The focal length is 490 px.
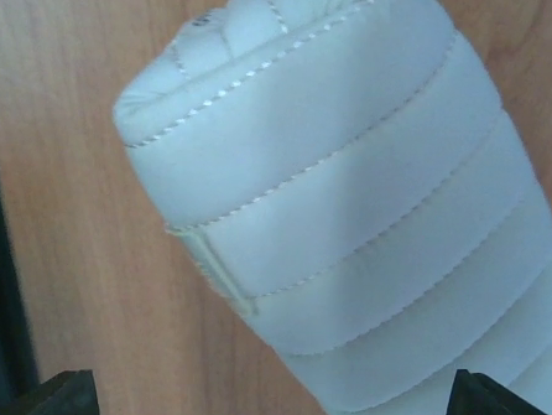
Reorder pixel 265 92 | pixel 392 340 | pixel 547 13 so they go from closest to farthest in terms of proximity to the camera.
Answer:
pixel 265 92
pixel 392 340
pixel 547 13

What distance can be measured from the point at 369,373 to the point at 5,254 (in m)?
0.112

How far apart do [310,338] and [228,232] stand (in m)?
0.035

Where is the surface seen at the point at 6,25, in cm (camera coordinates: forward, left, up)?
(12.4, 6.9, 4.7)

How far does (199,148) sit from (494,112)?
6.9 cm

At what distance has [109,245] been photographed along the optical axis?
0.150 metres

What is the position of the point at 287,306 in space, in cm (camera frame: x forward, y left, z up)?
(11.2, -0.3, -2.3)

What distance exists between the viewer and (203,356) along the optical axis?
170 mm

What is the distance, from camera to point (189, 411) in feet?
0.587

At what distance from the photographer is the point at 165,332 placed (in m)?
0.164

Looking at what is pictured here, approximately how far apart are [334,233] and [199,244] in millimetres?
30

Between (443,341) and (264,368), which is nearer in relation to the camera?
(443,341)

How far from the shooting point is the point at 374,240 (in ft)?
0.348

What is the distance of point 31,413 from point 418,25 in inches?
3.70

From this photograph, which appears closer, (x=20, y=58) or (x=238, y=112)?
(x=238, y=112)

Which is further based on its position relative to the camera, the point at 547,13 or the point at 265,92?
the point at 547,13

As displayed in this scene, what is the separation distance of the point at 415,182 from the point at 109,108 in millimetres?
85

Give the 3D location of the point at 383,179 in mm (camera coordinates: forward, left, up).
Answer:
(101, -22, 6)

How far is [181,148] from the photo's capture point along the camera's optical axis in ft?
0.312

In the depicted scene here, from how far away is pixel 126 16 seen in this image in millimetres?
128

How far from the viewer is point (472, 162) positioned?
10.9 centimetres

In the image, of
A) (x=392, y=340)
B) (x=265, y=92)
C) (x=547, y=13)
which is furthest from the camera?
(x=547, y=13)

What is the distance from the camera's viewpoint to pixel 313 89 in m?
0.091
